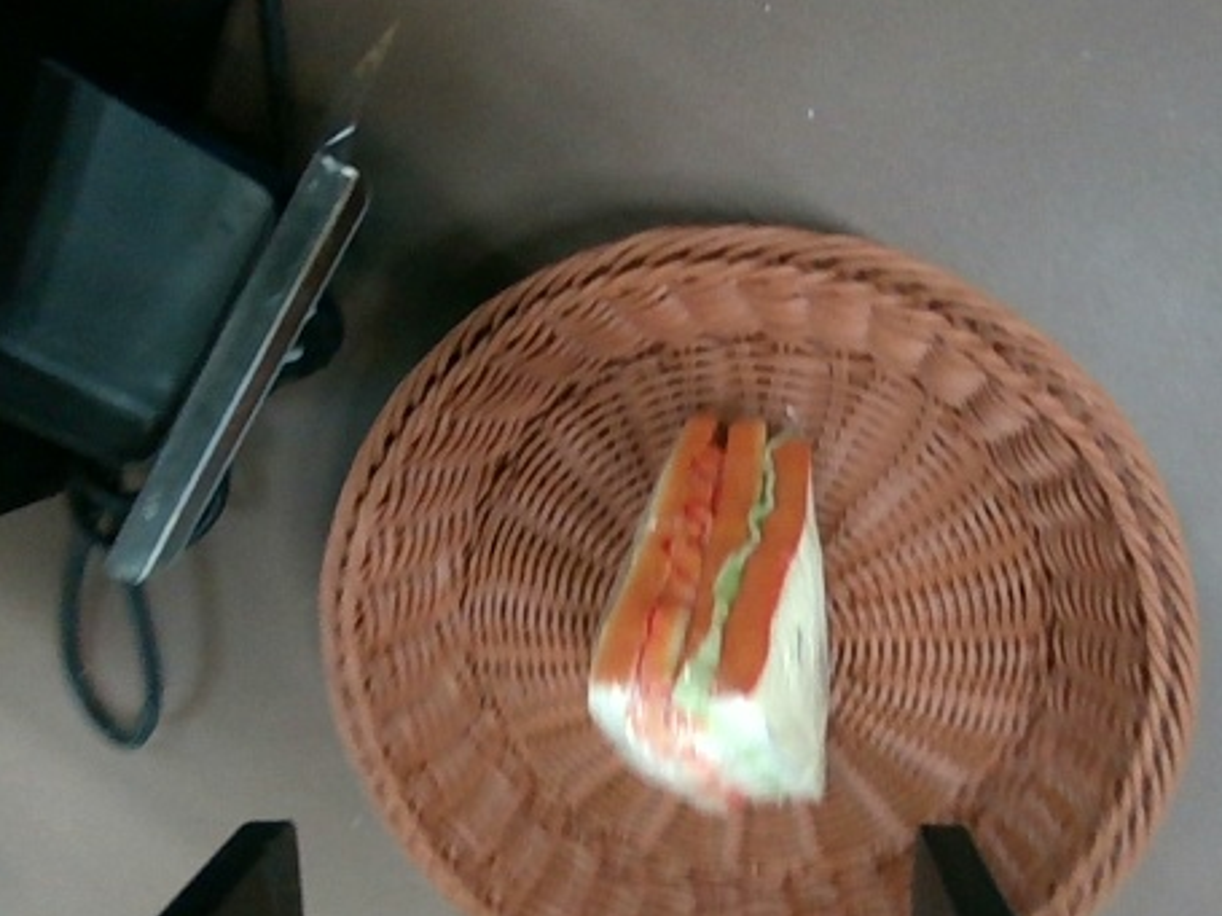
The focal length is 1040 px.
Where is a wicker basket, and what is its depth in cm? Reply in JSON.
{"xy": [1048, 522], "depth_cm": 35.4}
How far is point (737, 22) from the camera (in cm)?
34.4
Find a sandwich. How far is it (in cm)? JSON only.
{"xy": [718, 613], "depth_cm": 28.3}
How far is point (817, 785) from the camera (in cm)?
35.0
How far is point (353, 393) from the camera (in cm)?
39.9
